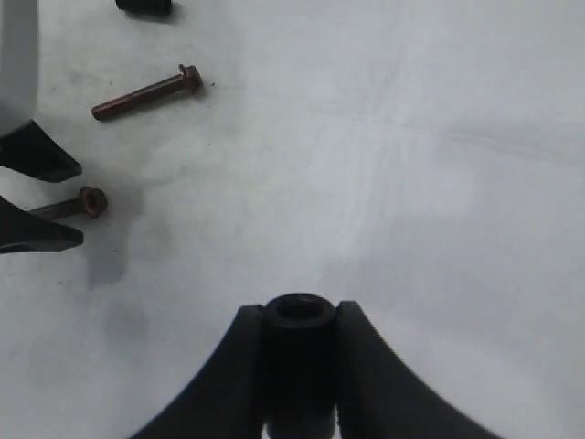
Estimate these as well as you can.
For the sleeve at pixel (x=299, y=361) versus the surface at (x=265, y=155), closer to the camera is the sleeve at pixel (x=299, y=361).
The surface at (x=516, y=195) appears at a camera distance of 29.2 cm.
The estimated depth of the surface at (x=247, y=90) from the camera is 31.1 cm.
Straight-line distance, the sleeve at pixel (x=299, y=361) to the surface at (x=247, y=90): 24.1 cm.
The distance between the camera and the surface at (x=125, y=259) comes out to 28.7 cm.
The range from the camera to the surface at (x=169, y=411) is 7.3 cm.
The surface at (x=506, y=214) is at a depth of 28.9 cm.
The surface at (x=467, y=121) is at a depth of 30.4 cm.
